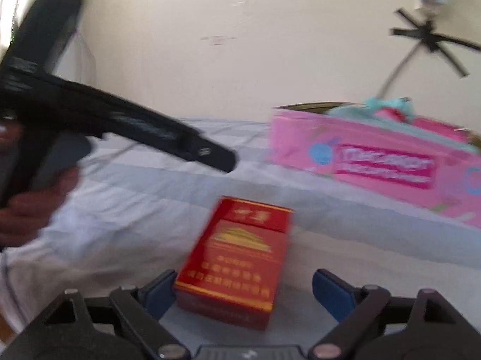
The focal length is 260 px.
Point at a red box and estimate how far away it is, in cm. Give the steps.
Location: (239, 256)
Endpoints: (192, 250), (281, 271)
Size in pixels = √((281 - 192)² + (271 - 250)²) = 91 px
True size ≈ 4.8 cm
Distance from the camera = focal length × true size / size in pixels = 260 × 4.8 / 91 = 13.7 cm
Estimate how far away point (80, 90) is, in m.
0.10
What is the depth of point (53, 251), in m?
0.18
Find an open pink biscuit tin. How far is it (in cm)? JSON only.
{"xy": [383, 167], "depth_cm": 24.1}
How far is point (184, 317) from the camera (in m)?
0.14
